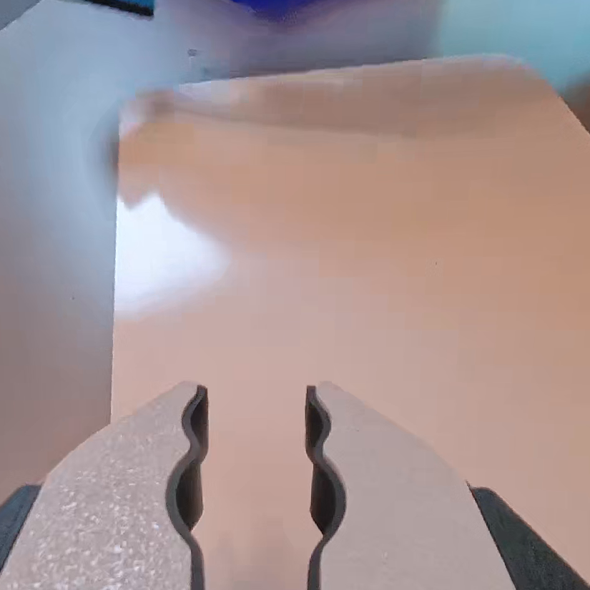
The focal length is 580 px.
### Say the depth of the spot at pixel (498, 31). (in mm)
406

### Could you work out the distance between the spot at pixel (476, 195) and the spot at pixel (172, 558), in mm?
242

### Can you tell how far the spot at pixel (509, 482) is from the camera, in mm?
174

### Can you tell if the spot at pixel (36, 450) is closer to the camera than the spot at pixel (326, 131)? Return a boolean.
True

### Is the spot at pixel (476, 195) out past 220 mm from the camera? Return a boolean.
True

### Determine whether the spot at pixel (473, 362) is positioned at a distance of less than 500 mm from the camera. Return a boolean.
True

